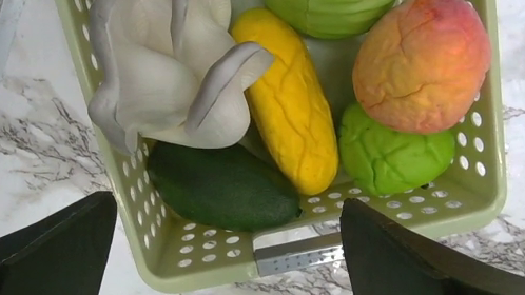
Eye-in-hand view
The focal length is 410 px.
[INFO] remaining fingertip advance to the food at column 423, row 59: 7.0 cm.
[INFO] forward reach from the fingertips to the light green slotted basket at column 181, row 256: 3.3 cm.
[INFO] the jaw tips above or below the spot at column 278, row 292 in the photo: Above.
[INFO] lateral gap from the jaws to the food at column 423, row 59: 8.7 cm to the right.
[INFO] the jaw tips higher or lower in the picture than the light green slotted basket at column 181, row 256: Higher.
